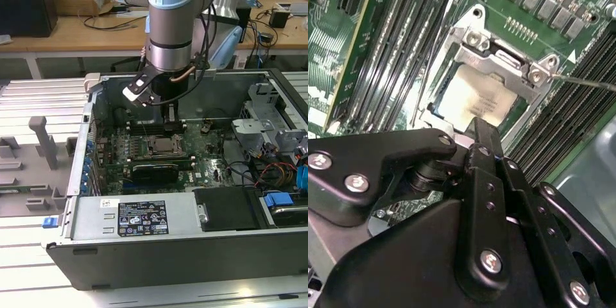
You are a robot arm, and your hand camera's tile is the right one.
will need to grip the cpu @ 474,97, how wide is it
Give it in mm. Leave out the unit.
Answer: 44
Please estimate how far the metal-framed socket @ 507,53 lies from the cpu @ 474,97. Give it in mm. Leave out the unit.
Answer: 34
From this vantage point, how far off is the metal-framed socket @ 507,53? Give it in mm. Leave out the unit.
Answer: 161
